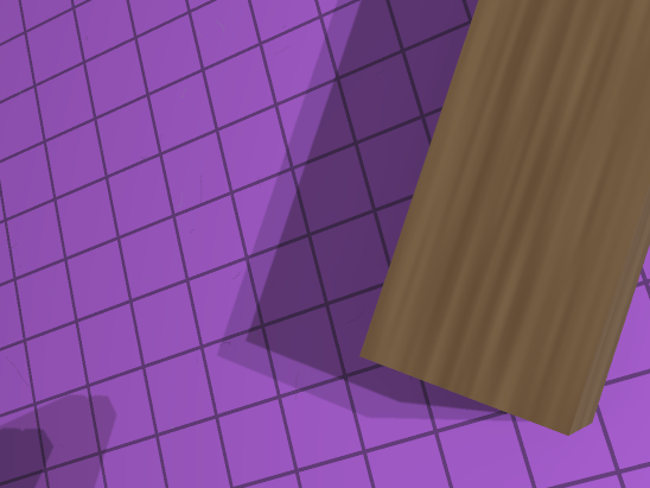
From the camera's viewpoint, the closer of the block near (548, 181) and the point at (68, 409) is the block near (548, 181).
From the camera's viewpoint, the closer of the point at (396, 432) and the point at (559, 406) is the point at (559, 406).
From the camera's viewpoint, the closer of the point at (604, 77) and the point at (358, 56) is the point at (604, 77).
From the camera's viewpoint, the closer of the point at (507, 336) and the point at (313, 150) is the point at (507, 336).
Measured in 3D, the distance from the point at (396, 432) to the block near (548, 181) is 89 mm.
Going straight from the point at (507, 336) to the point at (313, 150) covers 100 mm.
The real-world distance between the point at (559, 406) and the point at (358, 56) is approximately 127 mm.
